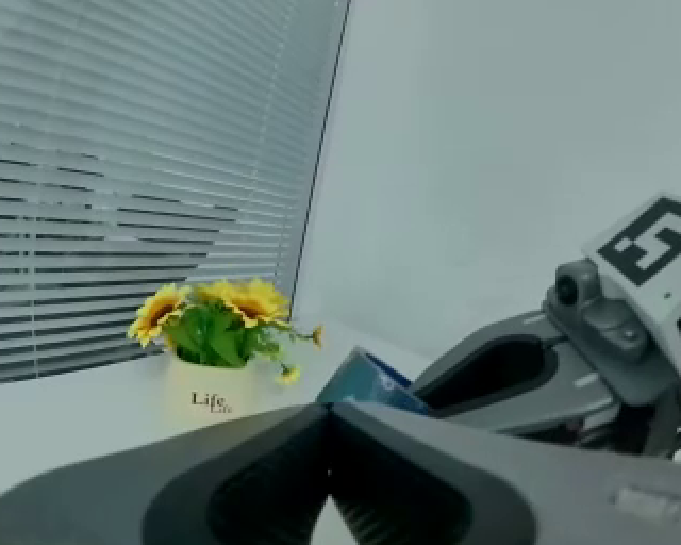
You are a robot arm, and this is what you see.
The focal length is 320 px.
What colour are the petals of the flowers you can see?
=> Yellow
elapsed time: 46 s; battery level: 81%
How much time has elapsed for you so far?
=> 46 seconds
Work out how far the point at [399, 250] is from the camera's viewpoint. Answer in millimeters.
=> Along the camera's viewing axis, the point at [399, 250] is 705mm out.
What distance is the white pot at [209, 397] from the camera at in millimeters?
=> In camera coordinates, the white pot at [209, 397] has a depth of 356mm.
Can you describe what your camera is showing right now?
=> Potted artificial-looking sunflowers stand by a window with blinds, next to a tilted blue object, with a second gripper reaching in from the right and gripper fingers in the foreground.
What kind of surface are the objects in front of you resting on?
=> They are on a plain white surface.
